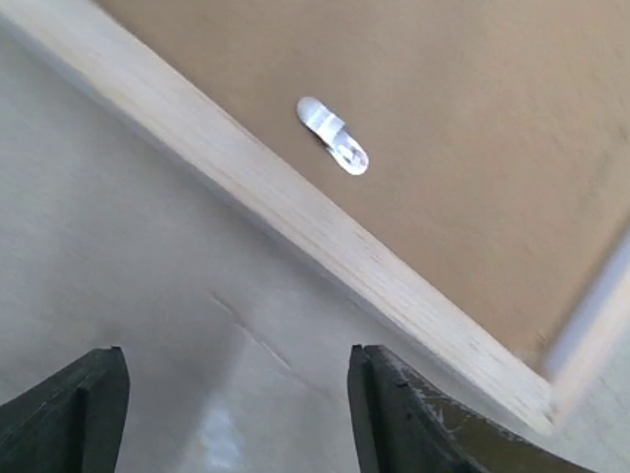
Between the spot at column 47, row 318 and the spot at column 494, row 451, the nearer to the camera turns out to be the spot at column 494, row 451.
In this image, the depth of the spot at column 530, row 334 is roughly 20.8 cm.
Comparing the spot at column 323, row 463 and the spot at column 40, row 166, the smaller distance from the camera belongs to the spot at column 40, row 166.
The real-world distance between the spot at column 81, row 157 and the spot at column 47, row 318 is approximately 4.2 cm.
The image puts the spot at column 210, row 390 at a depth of 17.7 cm.
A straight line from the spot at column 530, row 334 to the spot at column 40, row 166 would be 15.6 cm long.
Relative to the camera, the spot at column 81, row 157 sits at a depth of 15.6 cm.
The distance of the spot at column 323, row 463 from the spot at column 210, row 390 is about 4.6 cm.
